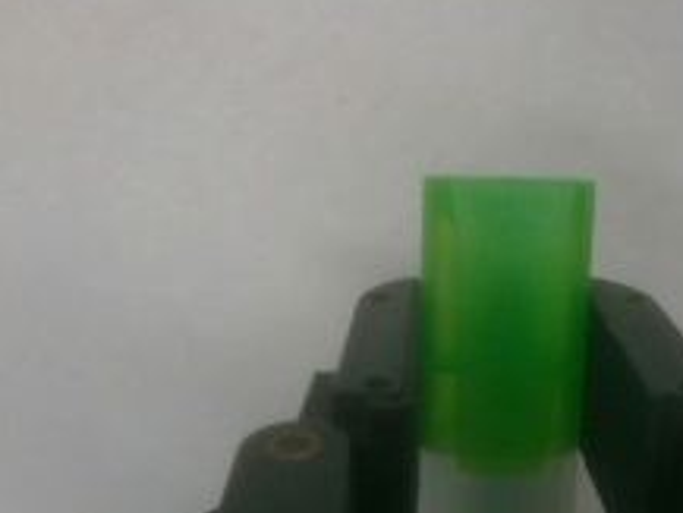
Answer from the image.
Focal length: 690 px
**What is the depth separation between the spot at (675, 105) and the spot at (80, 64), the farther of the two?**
Just about 26 mm.

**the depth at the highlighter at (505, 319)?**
88 mm or so.

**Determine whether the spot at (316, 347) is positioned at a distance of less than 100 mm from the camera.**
no

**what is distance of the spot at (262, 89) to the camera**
Roughly 165 mm from the viewpoint.

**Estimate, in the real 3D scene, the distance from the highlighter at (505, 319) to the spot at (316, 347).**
About 75 mm.

